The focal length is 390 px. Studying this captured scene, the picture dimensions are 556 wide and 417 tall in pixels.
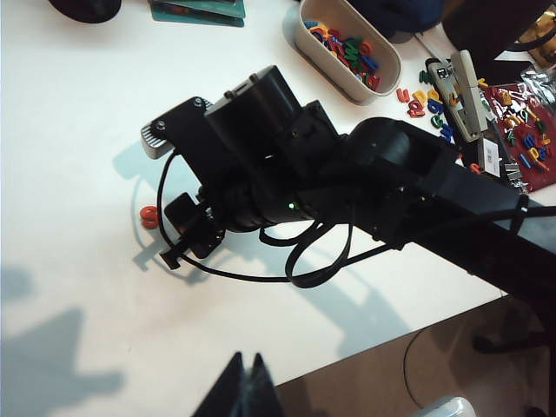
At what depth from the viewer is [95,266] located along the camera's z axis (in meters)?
0.40

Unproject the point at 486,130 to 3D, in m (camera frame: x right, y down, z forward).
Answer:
(0.357, -0.140, 0.706)

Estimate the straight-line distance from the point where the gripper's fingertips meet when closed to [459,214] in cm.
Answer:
18.3

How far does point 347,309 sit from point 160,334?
236 millimetres

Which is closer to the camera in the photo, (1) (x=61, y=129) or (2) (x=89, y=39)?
(1) (x=61, y=129)

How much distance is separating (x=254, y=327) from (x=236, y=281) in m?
0.06

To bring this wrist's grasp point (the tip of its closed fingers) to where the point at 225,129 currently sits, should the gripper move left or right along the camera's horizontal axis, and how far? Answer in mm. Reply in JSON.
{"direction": "left", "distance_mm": 30}

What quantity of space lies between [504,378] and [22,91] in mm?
1844

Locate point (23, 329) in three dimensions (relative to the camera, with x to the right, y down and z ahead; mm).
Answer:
(-241, 110, 362)

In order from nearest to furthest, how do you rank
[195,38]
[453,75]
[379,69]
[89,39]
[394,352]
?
[89,39]
[195,38]
[379,69]
[453,75]
[394,352]

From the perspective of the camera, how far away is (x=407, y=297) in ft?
1.85

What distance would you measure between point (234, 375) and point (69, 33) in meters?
0.50

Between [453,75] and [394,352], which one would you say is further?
[394,352]

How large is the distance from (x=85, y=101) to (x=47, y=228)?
0.15 m

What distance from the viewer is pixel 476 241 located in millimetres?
236

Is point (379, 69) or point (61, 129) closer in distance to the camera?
point (61, 129)

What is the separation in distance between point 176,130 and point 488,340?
5.509 feet

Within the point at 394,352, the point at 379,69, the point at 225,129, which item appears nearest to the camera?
the point at 225,129

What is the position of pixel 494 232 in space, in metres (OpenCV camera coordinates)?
(0.122, 0.013, 0.231)

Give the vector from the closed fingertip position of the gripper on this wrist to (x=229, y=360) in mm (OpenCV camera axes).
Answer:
(-52, 128, 338)

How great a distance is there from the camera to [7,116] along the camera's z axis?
406mm

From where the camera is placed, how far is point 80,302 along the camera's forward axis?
1.275ft

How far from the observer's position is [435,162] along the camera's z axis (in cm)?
24.1

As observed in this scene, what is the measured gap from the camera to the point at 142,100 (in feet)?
1.56

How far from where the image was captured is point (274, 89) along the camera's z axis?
0.25 m

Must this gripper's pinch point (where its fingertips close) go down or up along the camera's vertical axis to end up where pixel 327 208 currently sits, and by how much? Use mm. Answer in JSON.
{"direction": "up", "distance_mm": 39}

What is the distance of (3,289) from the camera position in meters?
0.36
